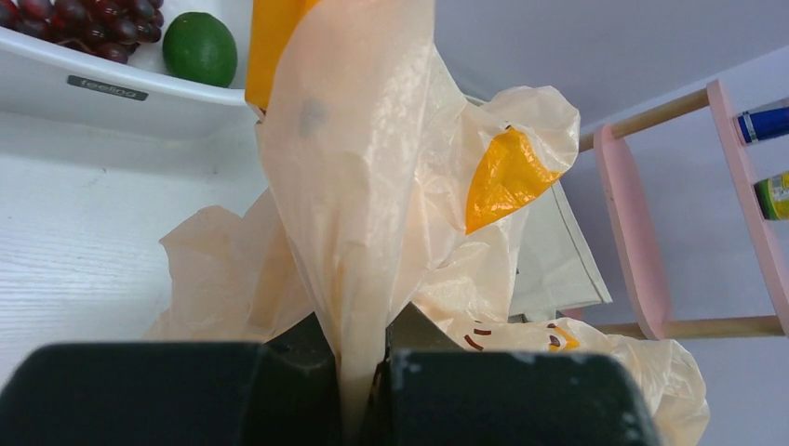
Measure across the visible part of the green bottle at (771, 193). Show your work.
Physical size ≈ 5.8 cm
Opposite edges: (771, 177), (771, 219)
Apparent size = 219 - 177 = 42 px
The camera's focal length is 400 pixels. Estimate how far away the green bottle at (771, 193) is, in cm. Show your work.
Depth = focal length × physical size / apparent size = 400 × 5.8 / 42 = 55.2 cm
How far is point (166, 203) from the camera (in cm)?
37.8
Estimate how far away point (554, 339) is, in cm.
15.5
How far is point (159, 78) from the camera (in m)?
0.265
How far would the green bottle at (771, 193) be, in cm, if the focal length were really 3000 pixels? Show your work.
Depth = focal length × physical size / apparent size = 3000 × 5.8 / 42 = 414.3 cm
